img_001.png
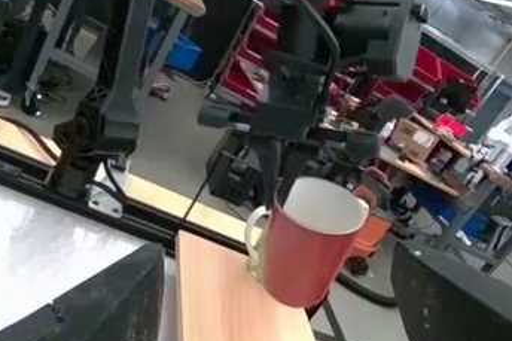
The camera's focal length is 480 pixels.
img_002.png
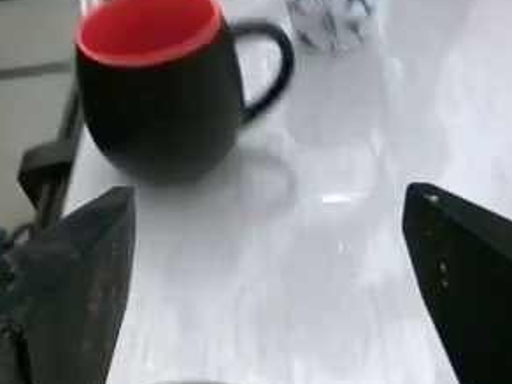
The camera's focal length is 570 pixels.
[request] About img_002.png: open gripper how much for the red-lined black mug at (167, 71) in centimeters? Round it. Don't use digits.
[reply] Eleven centimetres
